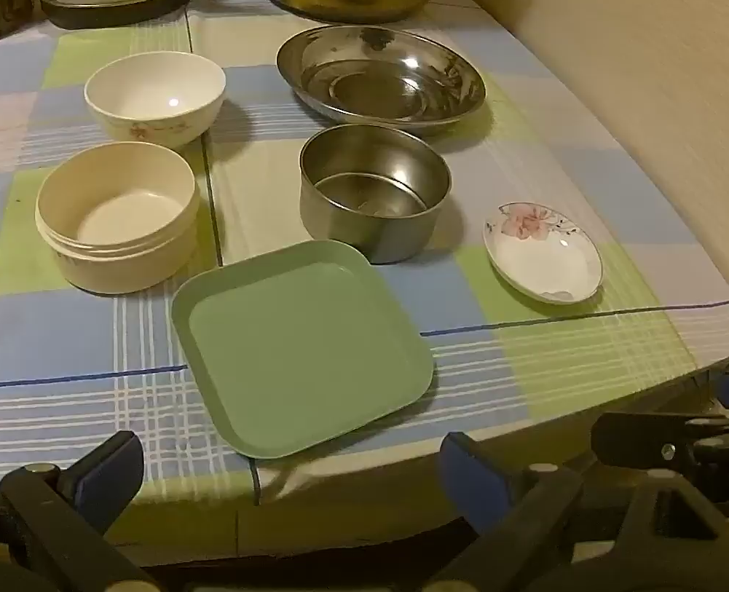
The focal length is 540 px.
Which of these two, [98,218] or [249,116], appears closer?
[98,218]

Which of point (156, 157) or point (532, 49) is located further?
point (532, 49)

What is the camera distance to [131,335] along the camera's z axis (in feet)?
1.087

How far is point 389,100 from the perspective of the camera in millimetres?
541

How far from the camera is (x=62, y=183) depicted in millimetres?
356

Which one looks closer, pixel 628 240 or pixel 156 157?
pixel 156 157

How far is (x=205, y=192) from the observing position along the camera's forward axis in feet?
1.411

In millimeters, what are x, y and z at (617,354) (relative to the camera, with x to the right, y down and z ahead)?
(195, 43, 382)

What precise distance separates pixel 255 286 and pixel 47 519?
0.299m

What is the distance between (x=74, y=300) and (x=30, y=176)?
0.523ft

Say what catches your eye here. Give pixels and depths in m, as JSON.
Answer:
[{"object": "cream round container", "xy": [117, 218], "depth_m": 0.392}, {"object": "wide steel basin", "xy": [380, 75], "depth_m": 0.568}, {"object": "steel bowl", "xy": [376, 193], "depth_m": 0.446}, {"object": "white floral bowl", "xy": [155, 98], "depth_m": 0.457}, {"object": "green square plate", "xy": [302, 348], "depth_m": 0.340}]

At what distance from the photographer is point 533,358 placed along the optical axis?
368 millimetres

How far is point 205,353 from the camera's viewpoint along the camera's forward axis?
326 mm

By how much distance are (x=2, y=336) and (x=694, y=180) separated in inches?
25.58

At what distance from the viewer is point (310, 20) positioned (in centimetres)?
66.3

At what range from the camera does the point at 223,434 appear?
28.8 cm

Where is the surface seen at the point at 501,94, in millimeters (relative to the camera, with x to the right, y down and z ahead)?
(168, -238, 603)

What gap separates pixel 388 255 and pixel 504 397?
0.429 ft
